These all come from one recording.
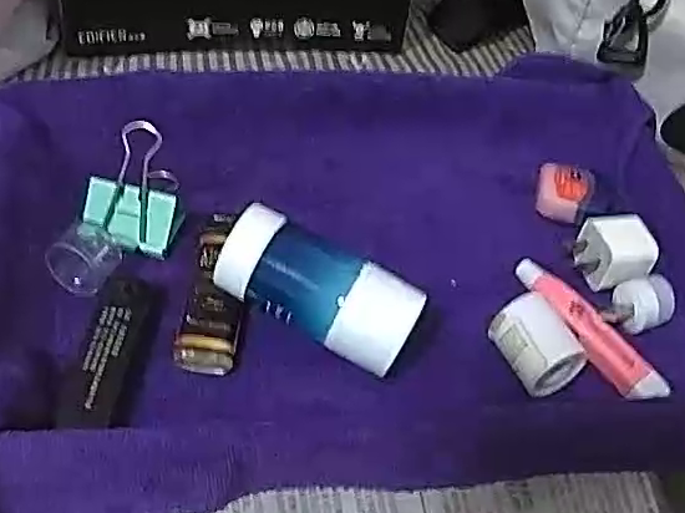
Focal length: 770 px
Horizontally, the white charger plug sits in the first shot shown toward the right.
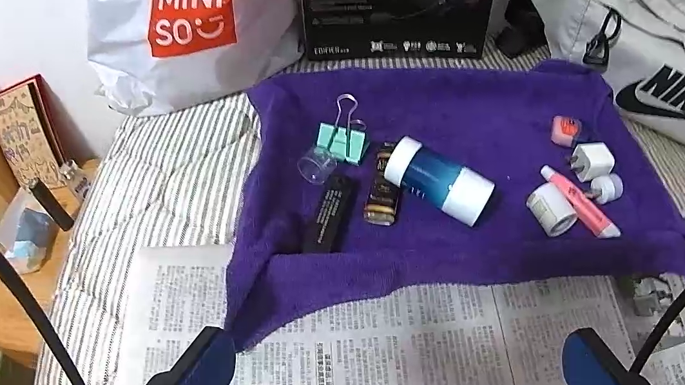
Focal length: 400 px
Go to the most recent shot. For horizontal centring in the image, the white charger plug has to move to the left.
